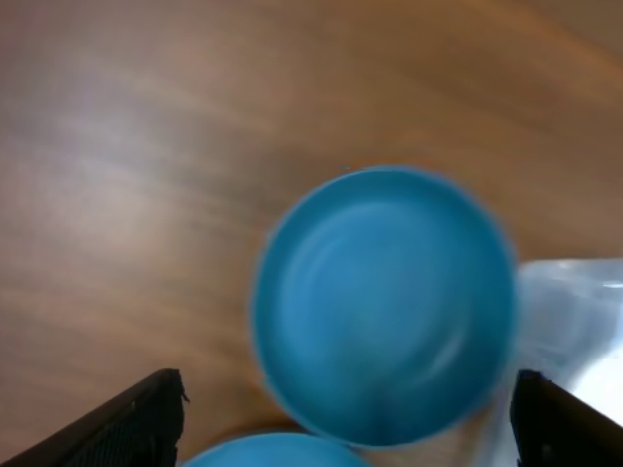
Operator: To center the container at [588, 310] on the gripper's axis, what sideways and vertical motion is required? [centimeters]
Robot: right by 21.7 cm, down by 16.0 cm
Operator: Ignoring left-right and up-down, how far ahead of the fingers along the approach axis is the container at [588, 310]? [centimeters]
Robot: 25.3 cm
